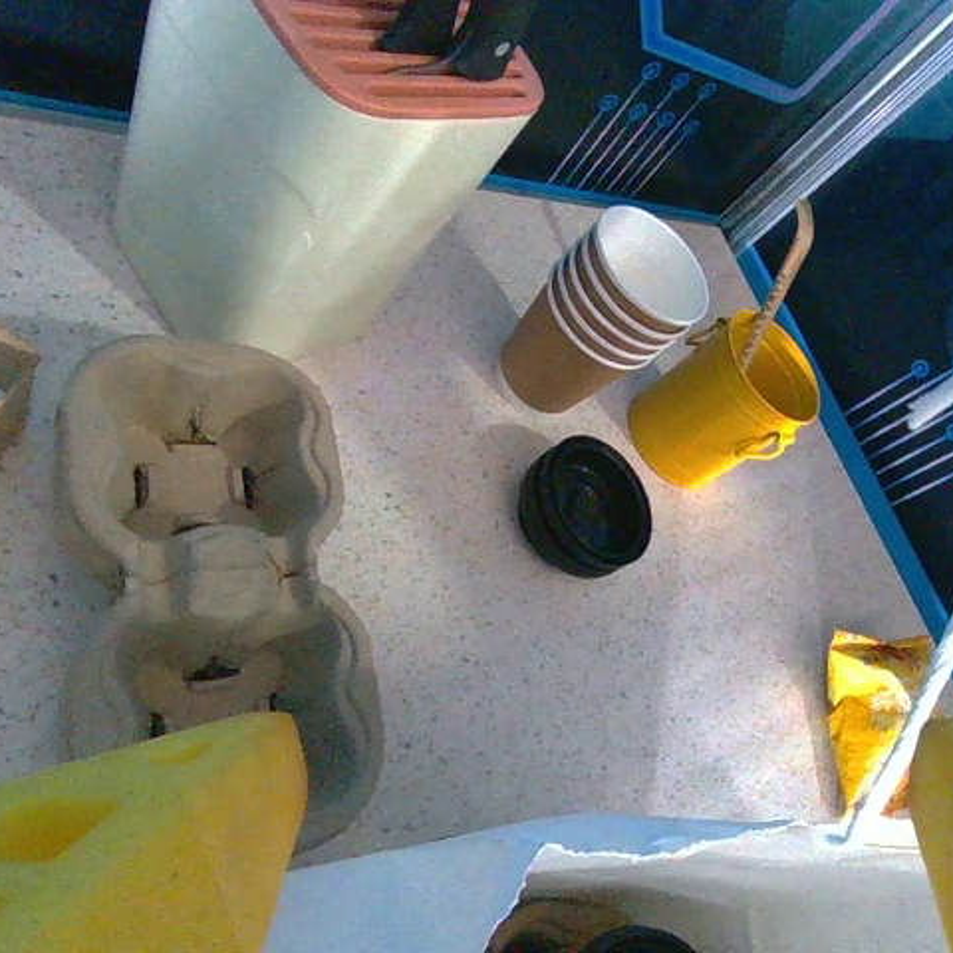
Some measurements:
[request] Without touching the camera, which way should the knife block at <290, 169> be moved sideways so that it's centred horizontally in the frame?
[reply] Right.
[request] Which vertical direction in the image should the gripper move in to avoid contact with the knife block at <290, 169>?
[reply] Down.
